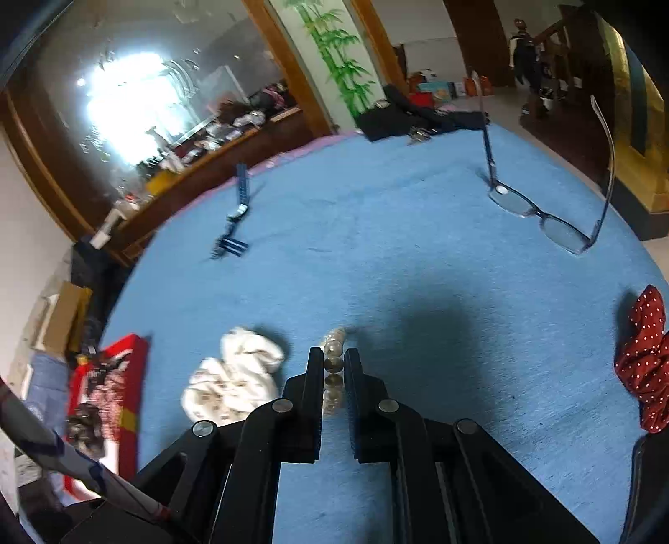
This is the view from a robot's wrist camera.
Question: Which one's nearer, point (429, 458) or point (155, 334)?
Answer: point (429, 458)

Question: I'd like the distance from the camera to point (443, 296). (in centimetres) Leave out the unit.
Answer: 18.8

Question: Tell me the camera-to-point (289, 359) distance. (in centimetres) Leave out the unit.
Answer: 20.7

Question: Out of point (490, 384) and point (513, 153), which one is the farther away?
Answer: point (513, 153)

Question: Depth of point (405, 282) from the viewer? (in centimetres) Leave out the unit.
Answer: 21.0

